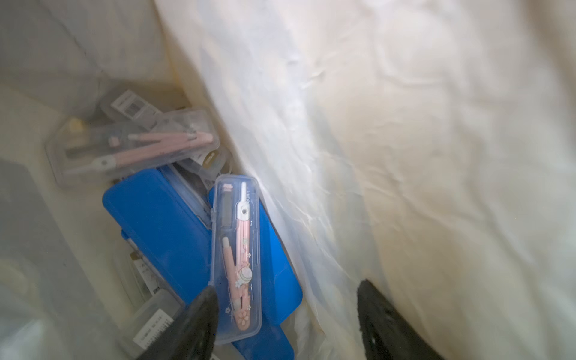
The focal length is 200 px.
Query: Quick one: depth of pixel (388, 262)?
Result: Approx. 8.0 centimetres.
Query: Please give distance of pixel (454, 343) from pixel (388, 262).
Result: Approx. 2.7 centimetres.
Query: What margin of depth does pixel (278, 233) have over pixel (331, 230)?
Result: Approx. 11.2 centimetres.
